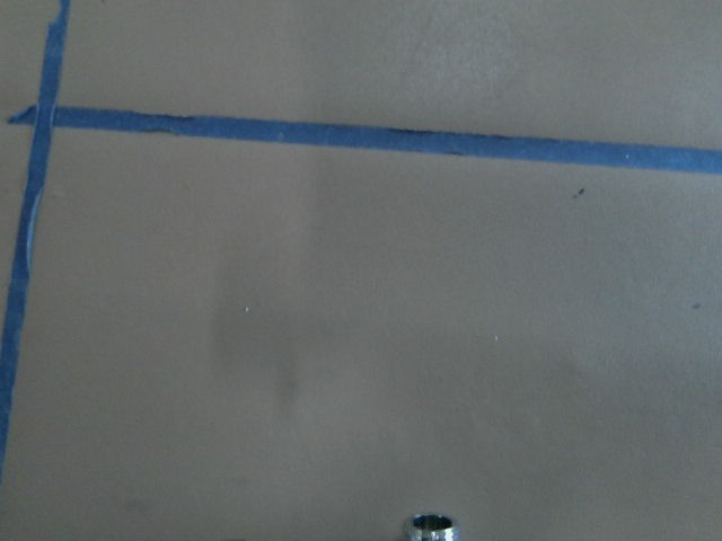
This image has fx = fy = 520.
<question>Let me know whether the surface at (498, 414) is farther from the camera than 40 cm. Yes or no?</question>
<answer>No</answer>
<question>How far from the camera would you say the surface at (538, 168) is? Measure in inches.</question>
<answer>Close to 8.8 in.</answer>
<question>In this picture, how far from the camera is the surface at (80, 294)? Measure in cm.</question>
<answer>About 23.9 cm from the camera.</answer>
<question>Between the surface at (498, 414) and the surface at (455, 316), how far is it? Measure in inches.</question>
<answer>They're about 1.8 in apart.</answer>
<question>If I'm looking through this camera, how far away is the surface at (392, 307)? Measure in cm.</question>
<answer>I'd estimate 22.6 cm.</answer>
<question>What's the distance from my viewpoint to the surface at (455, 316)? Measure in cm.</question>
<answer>Roughly 22.3 cm.</answer>
